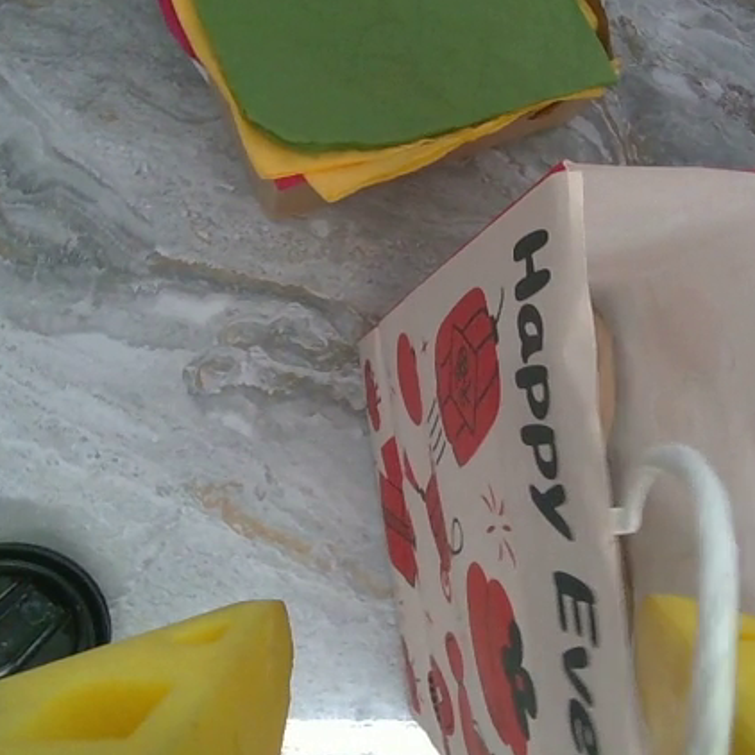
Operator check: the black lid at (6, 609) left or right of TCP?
Hmm, left.
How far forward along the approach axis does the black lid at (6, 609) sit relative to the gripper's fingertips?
Approximately 6.5 in.
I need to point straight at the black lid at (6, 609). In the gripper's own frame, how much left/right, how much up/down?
Move the gripper 8.0 in left and 6.3 in down.
